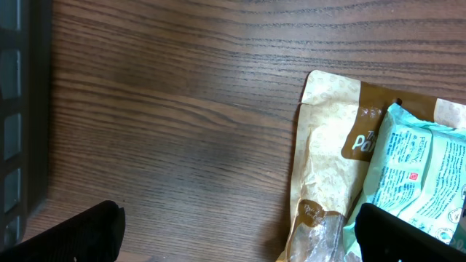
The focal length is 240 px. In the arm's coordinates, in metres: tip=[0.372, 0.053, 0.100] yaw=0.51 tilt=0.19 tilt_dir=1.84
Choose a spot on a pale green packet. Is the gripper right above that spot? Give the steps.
Pale green packet: at (415, 182)
Spot straight below the gripper: (226, 137)
Error right in the picture ≈ 0.140 m
Error up in the picture ≈ -0.024 m
Picture right, in the arm's axes = (cos(yaw), sin(yaw)) = (cos(0.51), sin(0.51)) = (0.873, 0.488)
Picture up, in the arm's axes = (-sin(yaw), cos(yaw)) = (-0.488, 0.873)
Move = error right × picture right + error up × picture up = 0.140 × (0.873, 0.488) + (-0.024) × (-0.488, 0.873) = (0.134, 0.047) m
New position = tip + move = (0.372, 0.053) + (0.134, 0.047) = (0.506, 0.100) m
Length of the move = √(0.134² + 0.047²) = 0.142 m
Lined up (within 0.02 m)? 0.142 ≥ 0.02, so no
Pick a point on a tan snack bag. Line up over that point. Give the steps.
Tan snack bag: at (345, 105)
Spot straight below the gripper: (226, 137)
Error right in the picture ≈ 0.094 m
Error up in the picture ≈ 0.029 m
Picture right, in the arm's axes = (cos(yaw), sin(yaw)) = (cos(0.51), sin(0.51)) = (0.873, 0.488)
Picture up, in the arm's axes = (-sin(yaw), cos(yaw)) = (-0.488, 0.873)
Move = error right × picture right + error up × picture up = 0.094 × (0.873, 0.488) + 0.029 × (-0.488, 0.873) = (0.068, 0.071) m
New position = tip + move = (0.372, 0.053) + (0.068, 0.071) = (0.440, 0.124) m
Length of the move = √(0.068² + 0.071²) = 0.098 m
Already lined up (within 0.02 m)? 0.098 ≥ 0.02, so no
